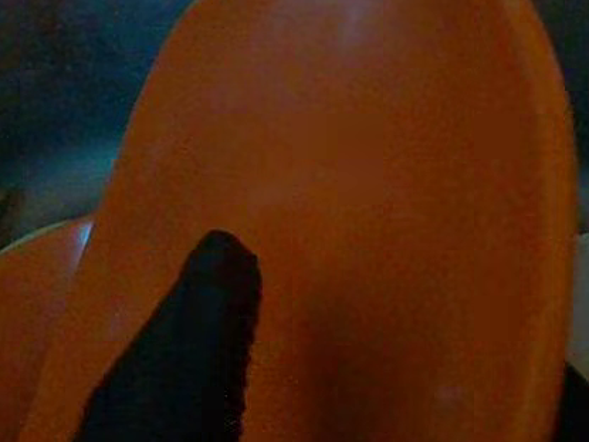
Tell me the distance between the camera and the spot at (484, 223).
Roughly 7.5cm
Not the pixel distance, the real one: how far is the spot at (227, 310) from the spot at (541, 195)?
Roughly 4.1cm
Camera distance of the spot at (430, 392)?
Roughly 7.6cm
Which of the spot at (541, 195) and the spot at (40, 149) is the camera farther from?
The spot at (40, 149)
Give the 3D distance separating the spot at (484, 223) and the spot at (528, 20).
Roughly 2.9cm
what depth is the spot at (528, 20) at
Roughly 7.8cm
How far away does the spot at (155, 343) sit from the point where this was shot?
Roughly 6.9cm
